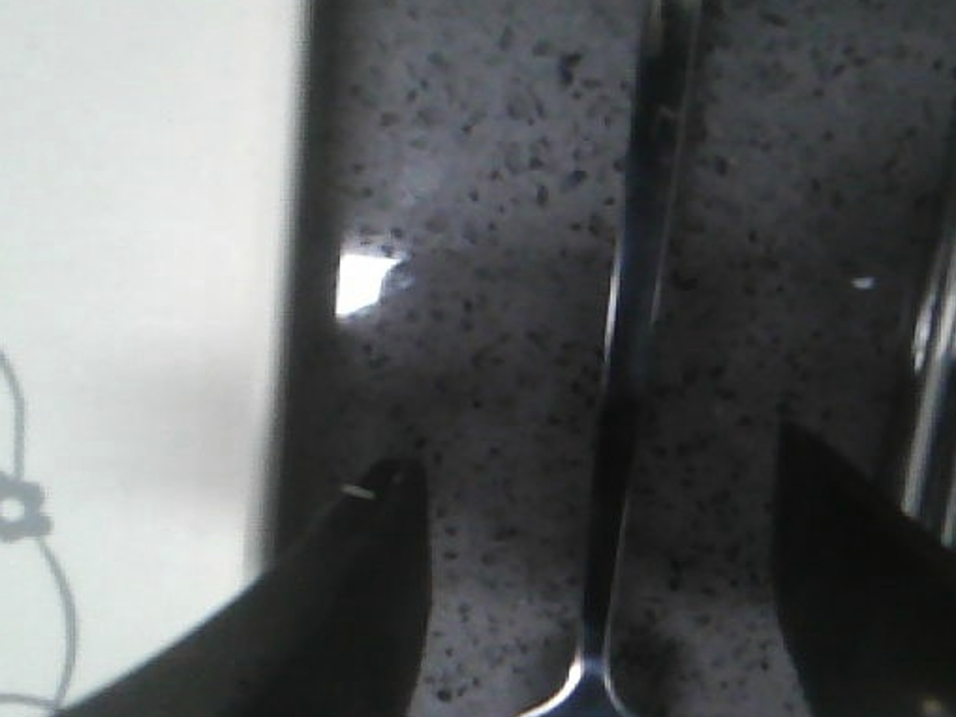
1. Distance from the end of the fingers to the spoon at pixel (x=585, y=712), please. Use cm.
Roughly 4.9 cm.
